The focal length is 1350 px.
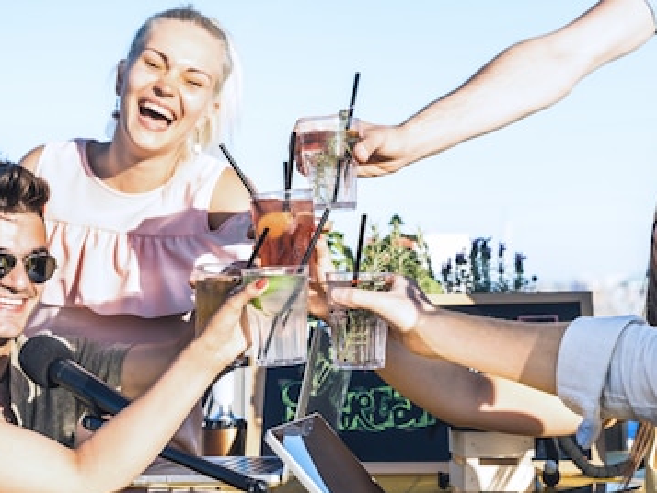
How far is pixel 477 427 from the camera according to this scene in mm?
3663

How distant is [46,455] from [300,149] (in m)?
0.93

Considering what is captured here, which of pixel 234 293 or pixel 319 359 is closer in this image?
pixel 234 293

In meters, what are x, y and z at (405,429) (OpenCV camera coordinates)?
(0.26, 0.61, 4.49)

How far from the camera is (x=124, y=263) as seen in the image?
4.34m

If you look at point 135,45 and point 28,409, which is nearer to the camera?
point 28,409

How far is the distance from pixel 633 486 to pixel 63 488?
5.52ft

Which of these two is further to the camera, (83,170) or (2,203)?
(83,170)

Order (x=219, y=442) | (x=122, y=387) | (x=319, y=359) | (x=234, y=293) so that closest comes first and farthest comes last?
(x=234, y=293) → (x=319, y=359) → (x=122, y=387) → (x=219, y=442)

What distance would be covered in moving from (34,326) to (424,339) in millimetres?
1921

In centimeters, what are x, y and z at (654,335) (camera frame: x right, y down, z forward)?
(64, 18, 267)

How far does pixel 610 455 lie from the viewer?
417 cm

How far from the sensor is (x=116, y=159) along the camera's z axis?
441 cm

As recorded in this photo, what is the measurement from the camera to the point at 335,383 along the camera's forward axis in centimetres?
365

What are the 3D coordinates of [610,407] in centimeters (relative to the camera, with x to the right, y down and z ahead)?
(56, 32, 270)

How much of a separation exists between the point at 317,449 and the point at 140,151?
203cm

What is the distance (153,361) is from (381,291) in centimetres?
129

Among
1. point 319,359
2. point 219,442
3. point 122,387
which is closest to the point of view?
point 319,359

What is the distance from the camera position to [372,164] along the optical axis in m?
3.48

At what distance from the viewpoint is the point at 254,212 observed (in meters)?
3.09

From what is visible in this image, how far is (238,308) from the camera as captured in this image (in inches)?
104

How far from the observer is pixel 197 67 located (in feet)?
14.1

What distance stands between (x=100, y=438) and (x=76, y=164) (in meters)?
1.81
